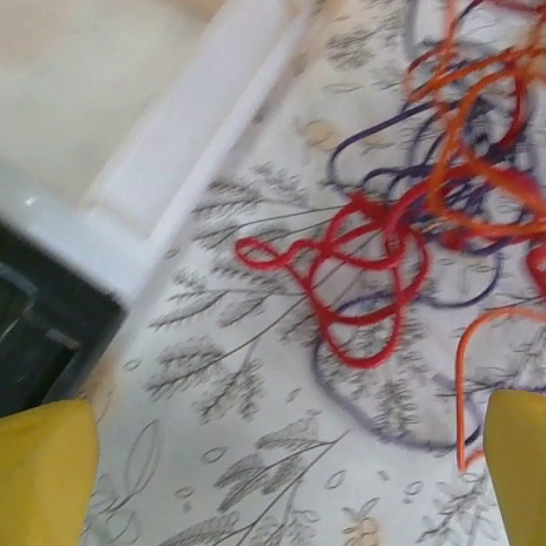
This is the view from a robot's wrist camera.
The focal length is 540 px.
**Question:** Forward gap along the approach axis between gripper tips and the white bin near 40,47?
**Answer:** 5.5 in

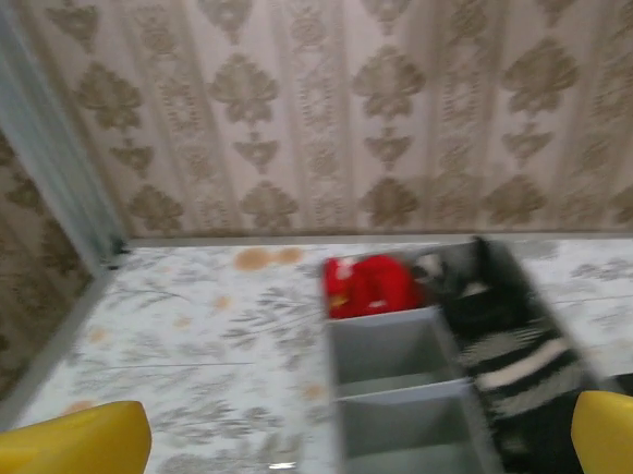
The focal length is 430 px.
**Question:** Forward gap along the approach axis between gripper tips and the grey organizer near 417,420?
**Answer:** 5.0 in

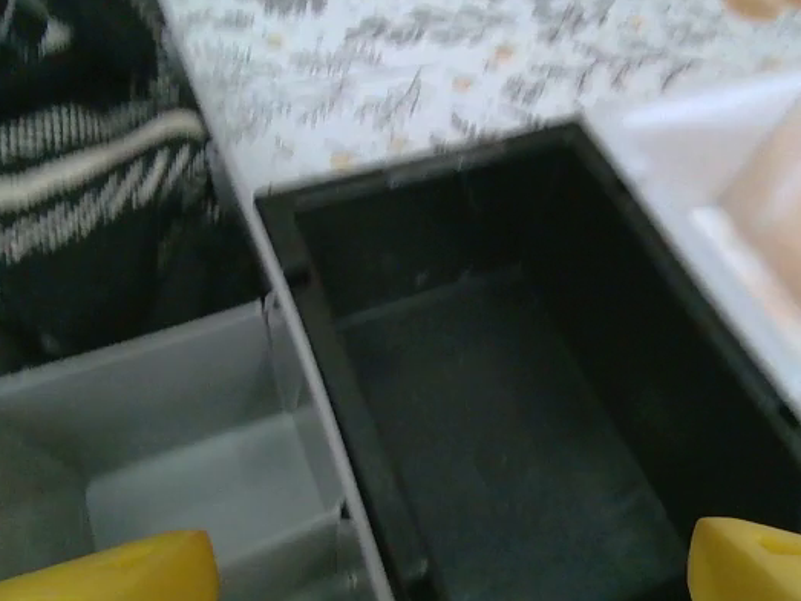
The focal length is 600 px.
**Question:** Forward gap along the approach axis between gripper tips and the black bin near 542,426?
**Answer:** 5.0 in

